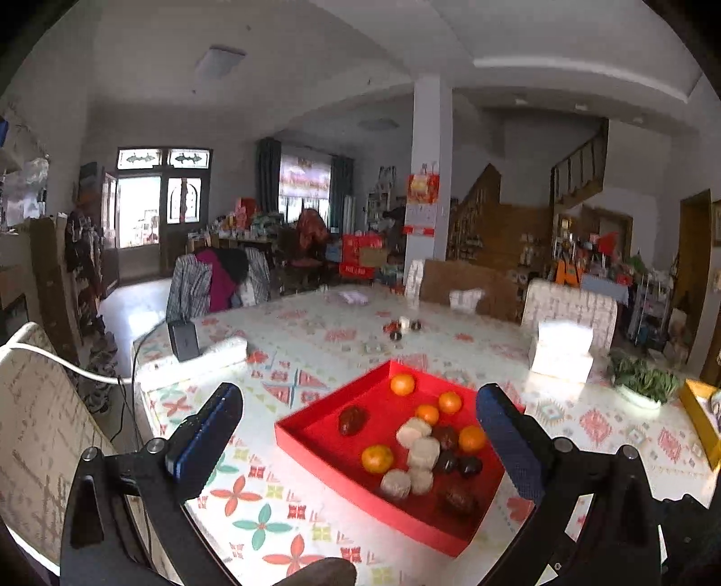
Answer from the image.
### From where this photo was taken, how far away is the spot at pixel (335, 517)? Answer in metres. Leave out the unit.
0.20

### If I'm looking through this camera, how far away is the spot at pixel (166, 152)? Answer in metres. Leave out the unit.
3.60

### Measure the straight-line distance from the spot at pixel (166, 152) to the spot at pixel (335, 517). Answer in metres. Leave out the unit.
5.73

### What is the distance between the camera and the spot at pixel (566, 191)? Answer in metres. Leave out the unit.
3.46

